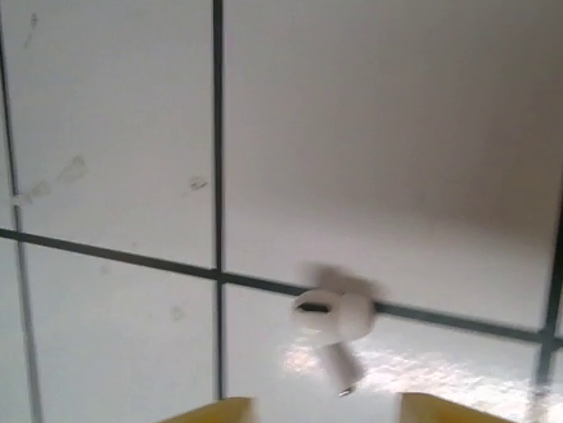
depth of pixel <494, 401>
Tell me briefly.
The depth is 13.1 centimeters.

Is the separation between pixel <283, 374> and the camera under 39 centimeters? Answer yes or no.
Yes.

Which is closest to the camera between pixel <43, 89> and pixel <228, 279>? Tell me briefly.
Pretty sure it's pixel <228, 279>.

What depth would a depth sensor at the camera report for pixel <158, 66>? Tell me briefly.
Around 16.7 centimeters.

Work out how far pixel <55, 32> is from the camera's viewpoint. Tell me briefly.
18.6 centimeters, roughly.

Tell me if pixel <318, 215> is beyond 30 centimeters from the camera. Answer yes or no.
No.

